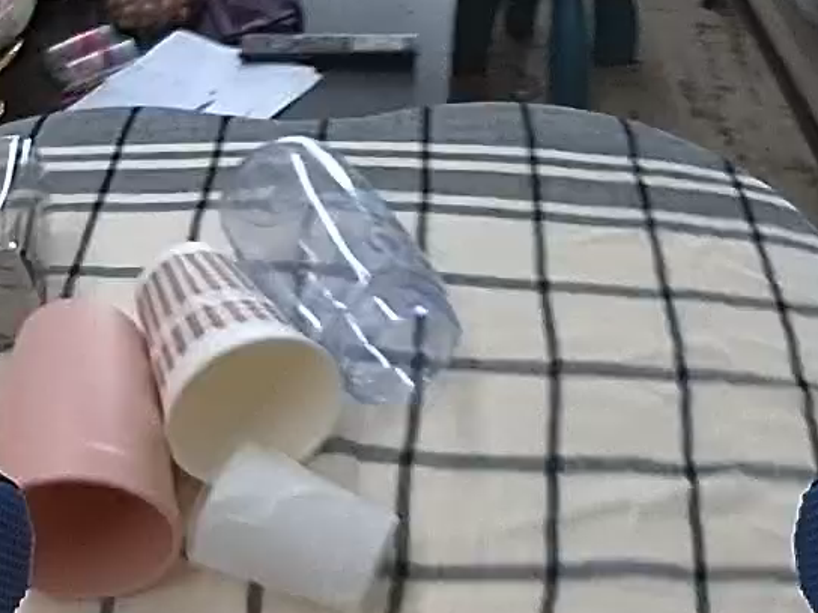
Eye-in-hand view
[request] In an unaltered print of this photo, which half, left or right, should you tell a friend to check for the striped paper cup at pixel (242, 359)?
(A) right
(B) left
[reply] B
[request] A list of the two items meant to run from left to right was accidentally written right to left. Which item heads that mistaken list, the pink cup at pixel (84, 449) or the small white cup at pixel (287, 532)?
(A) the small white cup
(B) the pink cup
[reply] A
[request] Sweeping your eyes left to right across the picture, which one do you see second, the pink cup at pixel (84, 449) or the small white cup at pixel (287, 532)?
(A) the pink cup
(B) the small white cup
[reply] B
